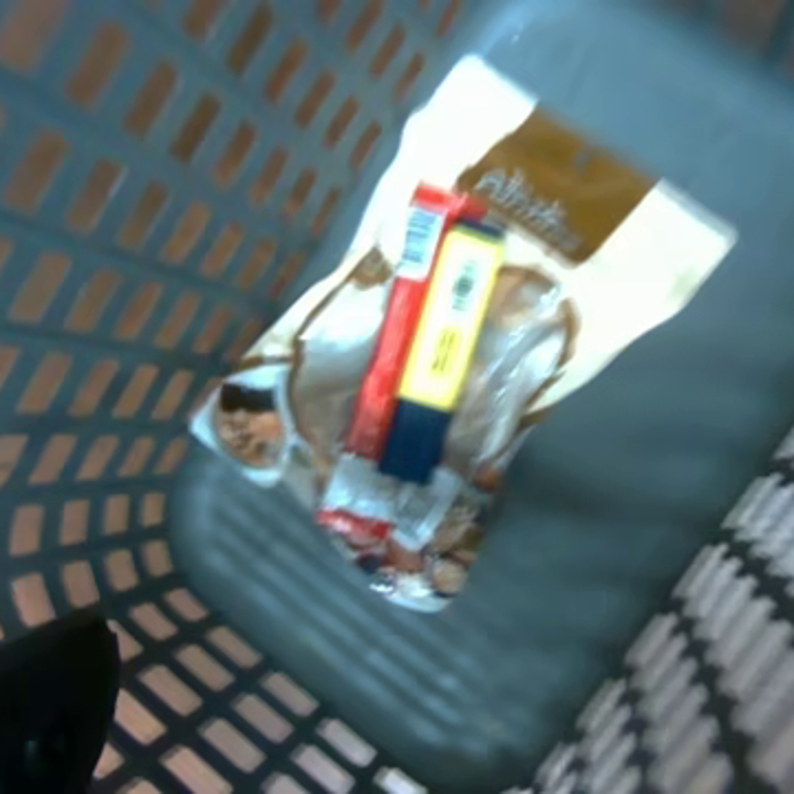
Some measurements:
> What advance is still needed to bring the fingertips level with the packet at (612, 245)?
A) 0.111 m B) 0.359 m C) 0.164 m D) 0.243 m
D) 0.243 m
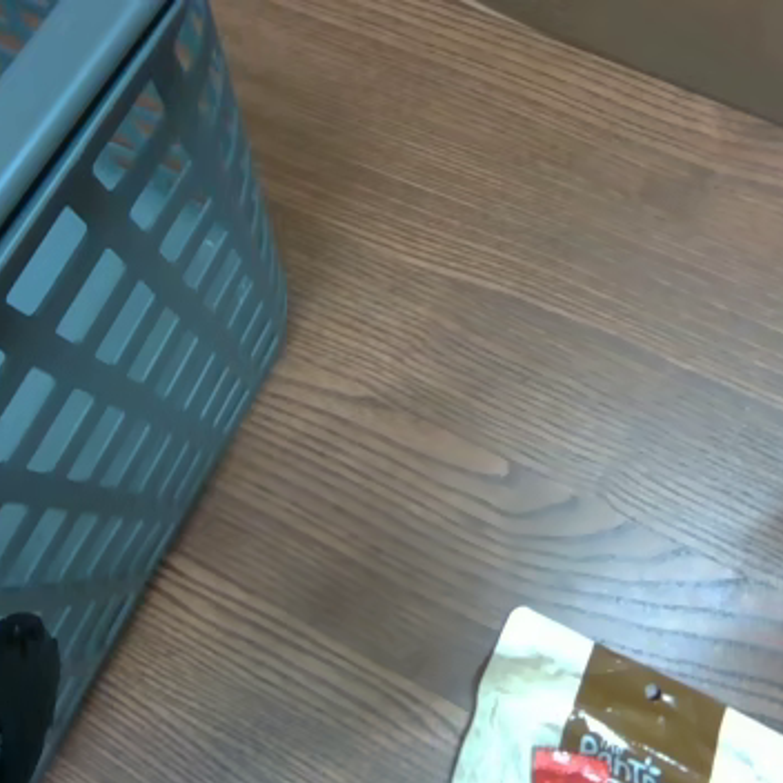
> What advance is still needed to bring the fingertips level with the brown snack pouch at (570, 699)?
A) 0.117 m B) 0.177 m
B) 0.177 m
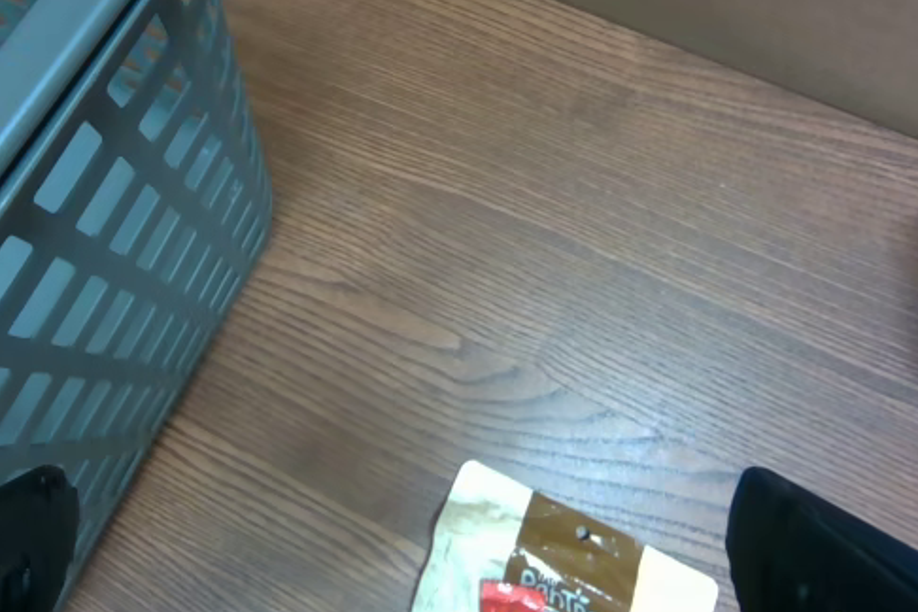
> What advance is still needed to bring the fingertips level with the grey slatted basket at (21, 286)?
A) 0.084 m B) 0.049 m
A) 0.084 m
